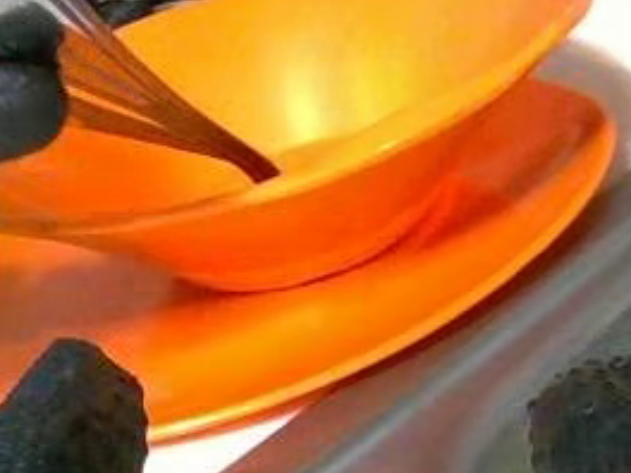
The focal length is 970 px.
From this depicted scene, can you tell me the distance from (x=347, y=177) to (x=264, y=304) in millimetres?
63

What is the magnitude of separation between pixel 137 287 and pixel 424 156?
0.368 ft

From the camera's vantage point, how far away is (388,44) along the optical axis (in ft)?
1.09

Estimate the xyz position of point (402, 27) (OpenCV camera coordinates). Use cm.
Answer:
(2.9, -6.9, 32.9)

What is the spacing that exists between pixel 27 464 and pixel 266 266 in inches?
7.13

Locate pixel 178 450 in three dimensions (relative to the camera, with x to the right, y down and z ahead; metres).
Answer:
(-0.035, 0.054, 0.235)

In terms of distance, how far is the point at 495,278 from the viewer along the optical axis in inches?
9.16

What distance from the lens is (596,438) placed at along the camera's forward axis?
0.289ft

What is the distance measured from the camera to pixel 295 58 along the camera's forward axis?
0.35 metres

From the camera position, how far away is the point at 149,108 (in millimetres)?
189

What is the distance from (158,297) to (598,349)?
13.1 cm

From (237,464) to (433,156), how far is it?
0.09 meters

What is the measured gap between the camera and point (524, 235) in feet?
0.80

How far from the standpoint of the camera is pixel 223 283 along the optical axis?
10.46 inches

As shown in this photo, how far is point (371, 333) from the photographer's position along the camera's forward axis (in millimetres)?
234

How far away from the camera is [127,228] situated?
8.61 inches

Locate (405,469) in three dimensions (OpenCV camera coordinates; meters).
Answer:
(0.019, 0.051, 0.206)

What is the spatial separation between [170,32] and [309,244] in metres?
0.15
